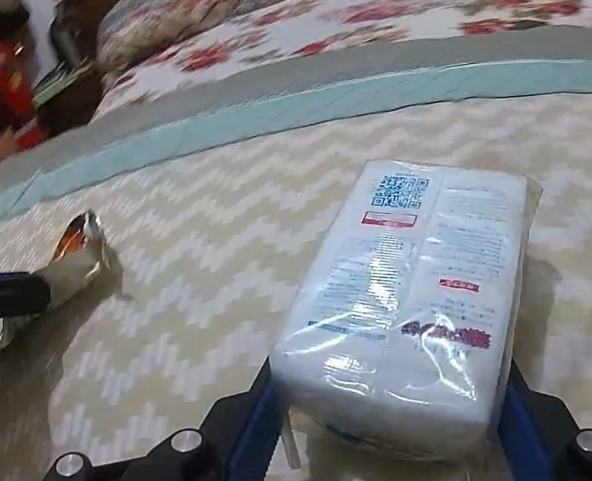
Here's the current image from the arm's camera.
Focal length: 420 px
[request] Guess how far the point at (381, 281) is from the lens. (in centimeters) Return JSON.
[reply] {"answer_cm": 10.8}
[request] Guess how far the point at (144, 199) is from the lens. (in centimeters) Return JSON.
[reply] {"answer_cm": 28.6}
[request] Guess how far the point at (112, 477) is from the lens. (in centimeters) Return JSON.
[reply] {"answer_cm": 7.0}
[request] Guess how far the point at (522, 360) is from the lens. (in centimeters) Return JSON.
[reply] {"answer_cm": 12.4}
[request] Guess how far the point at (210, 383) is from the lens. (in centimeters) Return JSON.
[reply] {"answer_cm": 15.7}
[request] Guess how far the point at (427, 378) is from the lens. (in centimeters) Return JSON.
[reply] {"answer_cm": 8.8}
